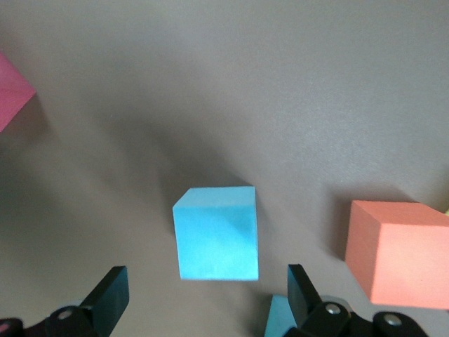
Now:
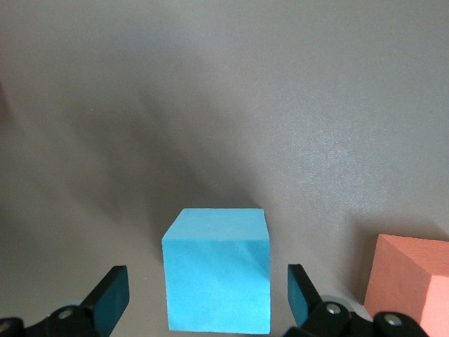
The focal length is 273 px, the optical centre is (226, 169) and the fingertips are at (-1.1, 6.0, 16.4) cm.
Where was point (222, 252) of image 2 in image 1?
[221, 218]
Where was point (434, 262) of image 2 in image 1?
[389, 216]
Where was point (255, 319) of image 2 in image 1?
[247, 268]
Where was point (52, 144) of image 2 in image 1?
[82, 146]
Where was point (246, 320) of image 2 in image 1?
[240, 269]
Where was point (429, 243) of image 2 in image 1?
[392, 205]
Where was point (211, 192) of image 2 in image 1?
[211, 174]
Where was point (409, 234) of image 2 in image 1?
[376, 198]
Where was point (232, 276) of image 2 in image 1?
[229, 236]
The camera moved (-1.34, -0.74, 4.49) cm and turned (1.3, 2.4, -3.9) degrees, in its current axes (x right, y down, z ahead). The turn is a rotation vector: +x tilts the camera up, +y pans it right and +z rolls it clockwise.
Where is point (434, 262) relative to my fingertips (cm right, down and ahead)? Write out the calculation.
In image 1: (389, 216)
Lens distortion: small
Corrected for the turn = (389, 216) rotated by (-1.3, -2.4, 3.9) degrees = (371, 232)
Shift in x = 371 - 434 = -63 px
Pixels from centre = 371 - 226 = 145 px
Depth = (focal length * move right - pixels from centre * move ahead) / shift = (273 * (-1.34) - 145 * 4.49) / (-63) = (-365.82 - 651.05) / (-63) = -1016.87 / (-63) = 16.1 cm
Right of the camera: about 12.5 cm
Down from the camera: about 5.6 cm
From the fingertips = (right, down, depth) - fingertips = (12.5, 5.6, 16.1) - (-1.1, 6.0, 16.4) = (13.6, -0.4, -0.3) cm
Between the fingers? no
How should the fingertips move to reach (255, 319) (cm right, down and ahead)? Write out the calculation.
In image 1: (247, 268)
Lens distortion: small
Corrected for the turn = (247, 268) rotated by (-1.3, -2.4, 3.9) degrees = (229, 276)
Shift in y = 276 - 319 = -43 px
Pixels from centre = 276 - 169 = 107 px
Depth = (focal length * move down - pixels from centre * move ahead) / shift = (273 * (-0.74) - 107 * 4.49) / (-43) = (-202.02 - 480.43) / (-43) = -682.45 / (-43) = 15.9 cm
Right of the camera: about 1.7 cm
Down from the camera: about 8.9 cm
From the fingertips = (right, down, depth) - fingertips = (1.7, 8.9, 15.9) - (-1.1, 6.0, 16.4) = (2.8, 2.9, -0.5) cm
Between the fingers? no
